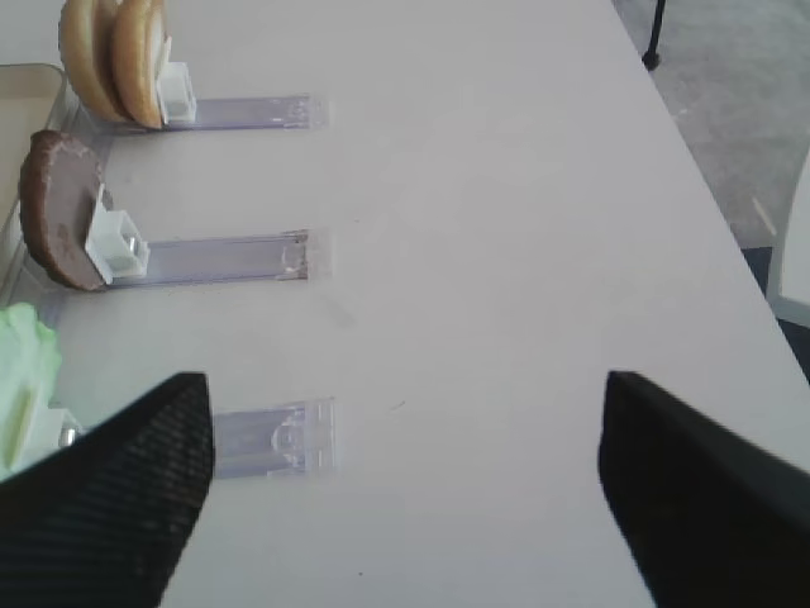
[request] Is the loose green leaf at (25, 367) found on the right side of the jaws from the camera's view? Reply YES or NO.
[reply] NO
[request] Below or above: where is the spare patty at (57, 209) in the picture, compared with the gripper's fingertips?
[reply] above
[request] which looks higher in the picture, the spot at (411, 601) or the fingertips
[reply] the fingertips
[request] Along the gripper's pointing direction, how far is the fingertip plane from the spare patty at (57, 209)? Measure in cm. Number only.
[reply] 21.5
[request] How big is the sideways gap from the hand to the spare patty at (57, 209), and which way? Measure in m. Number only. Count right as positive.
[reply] -0.182
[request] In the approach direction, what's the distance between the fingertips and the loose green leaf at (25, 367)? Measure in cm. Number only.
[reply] 14.4
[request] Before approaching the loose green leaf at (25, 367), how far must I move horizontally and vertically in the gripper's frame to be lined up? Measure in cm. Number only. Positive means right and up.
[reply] [-17.1, -7.0]
